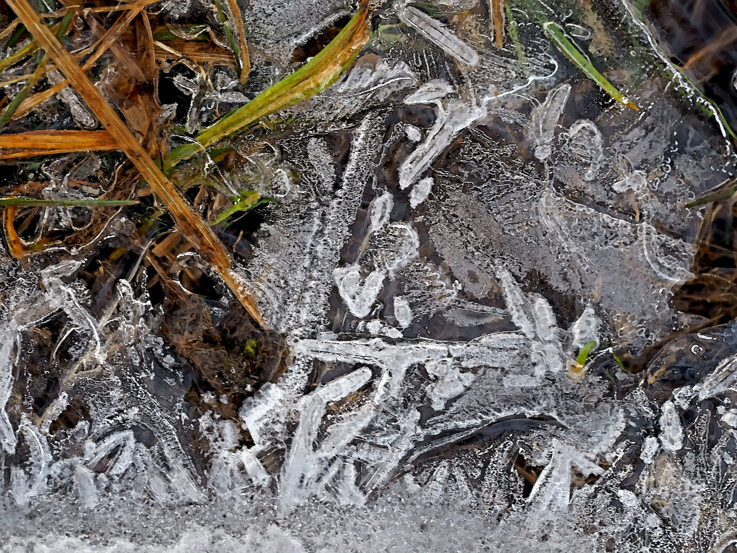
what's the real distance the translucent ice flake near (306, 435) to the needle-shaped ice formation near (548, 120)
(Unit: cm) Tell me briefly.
Approximately 12.3 centimetres.

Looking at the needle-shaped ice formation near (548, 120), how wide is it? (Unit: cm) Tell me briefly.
0.8 centimetres, roughly.

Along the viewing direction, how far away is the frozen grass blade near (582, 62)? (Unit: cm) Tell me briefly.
Roughly 15.6 centimetres.

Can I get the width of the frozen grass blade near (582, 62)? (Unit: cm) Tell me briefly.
Around 0.4 centimetres, I'd say.

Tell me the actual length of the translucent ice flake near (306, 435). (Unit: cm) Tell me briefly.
It measures roughly 5.0 centimetres.

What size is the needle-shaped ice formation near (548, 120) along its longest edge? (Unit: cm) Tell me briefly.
It comes to about 2.3 centimetres.

